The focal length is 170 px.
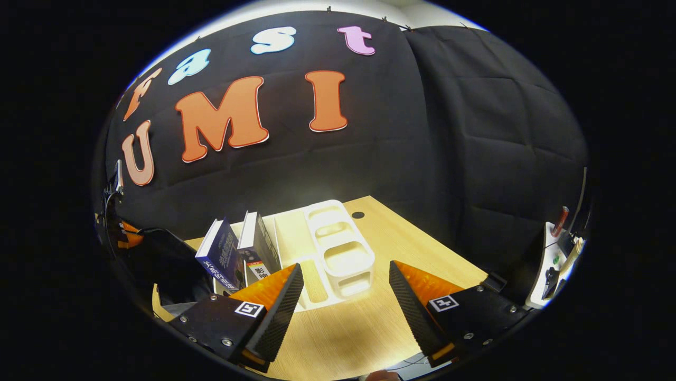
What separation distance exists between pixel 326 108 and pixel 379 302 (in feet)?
2.253

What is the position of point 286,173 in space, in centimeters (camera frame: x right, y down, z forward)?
(-20.1, -8.9, 61.3)

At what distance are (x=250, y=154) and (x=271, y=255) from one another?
1.303 feet

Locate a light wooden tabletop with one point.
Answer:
(348, 328)

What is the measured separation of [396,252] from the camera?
459 millimetres

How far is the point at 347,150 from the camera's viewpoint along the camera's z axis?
0.654 metres

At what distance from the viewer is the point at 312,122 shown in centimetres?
54.4

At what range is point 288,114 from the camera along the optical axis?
493 mm

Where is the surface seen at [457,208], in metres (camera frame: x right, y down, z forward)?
(0.601, 0.083, 0.707)

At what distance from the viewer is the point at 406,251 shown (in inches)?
17.98

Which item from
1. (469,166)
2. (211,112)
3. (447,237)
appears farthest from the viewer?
(447,237)

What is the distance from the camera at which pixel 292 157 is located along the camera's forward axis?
0.586m

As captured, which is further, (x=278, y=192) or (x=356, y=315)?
(x=278, y=192)

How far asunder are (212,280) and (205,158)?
455 millimetres

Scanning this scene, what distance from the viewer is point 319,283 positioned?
1.245ft

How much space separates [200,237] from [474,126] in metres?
1.371

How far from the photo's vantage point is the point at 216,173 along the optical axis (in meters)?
0.498
